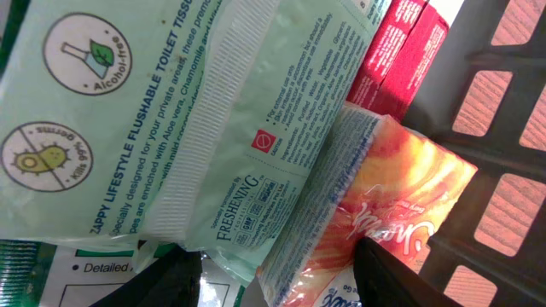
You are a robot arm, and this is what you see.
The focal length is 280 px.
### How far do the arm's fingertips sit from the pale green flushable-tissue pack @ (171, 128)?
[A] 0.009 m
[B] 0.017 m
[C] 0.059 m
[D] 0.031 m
C

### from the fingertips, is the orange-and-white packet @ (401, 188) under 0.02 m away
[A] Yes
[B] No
B

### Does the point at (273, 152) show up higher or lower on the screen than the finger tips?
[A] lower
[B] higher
B

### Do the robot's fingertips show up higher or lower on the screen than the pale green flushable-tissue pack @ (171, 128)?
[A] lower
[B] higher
A

